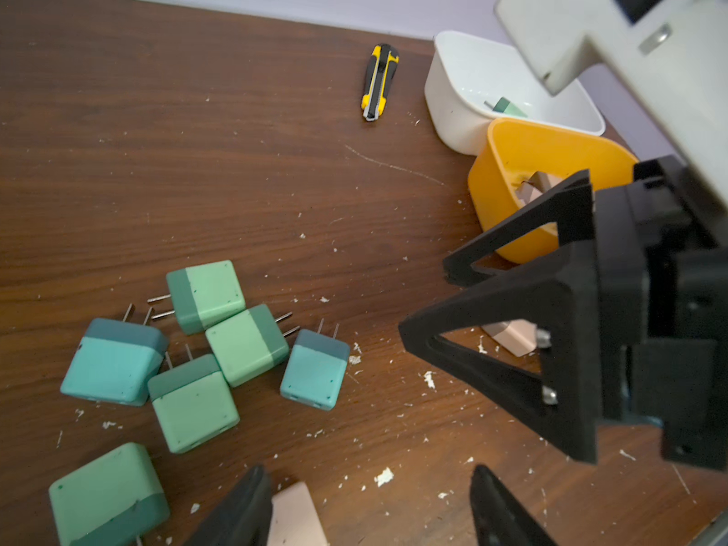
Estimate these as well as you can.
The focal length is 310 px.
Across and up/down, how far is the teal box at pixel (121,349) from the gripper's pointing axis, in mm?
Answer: left 155 / down 27
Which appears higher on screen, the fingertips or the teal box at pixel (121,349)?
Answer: the teal box at pixel (121,349)
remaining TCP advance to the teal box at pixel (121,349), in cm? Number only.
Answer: 9.7
